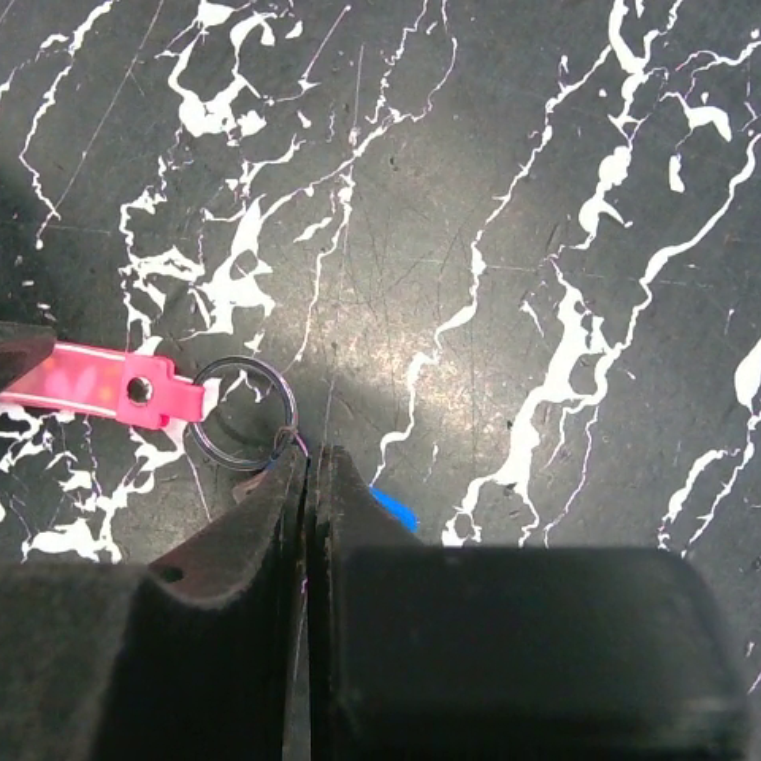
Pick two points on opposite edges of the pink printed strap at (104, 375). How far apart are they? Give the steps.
Physical span ≈ 1.8 cm
Endpoints: (99, 416), (108, 351)
Apparent span = √((108 − 99)² + (416 − 351)²) = 66 px
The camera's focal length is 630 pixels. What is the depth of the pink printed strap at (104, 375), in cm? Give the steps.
Distance from the camera = focal length × physical span / apparent span = 630 × 1.8 / 66 = 17.2 cm
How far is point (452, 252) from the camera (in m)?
0.184
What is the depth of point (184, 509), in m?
0.179
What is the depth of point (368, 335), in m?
0.183
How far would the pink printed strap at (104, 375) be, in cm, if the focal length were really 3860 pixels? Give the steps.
Distance from the camera = focal length × physical span / apparent span = 3860 × 1.8 / 66 = 105.3 cm
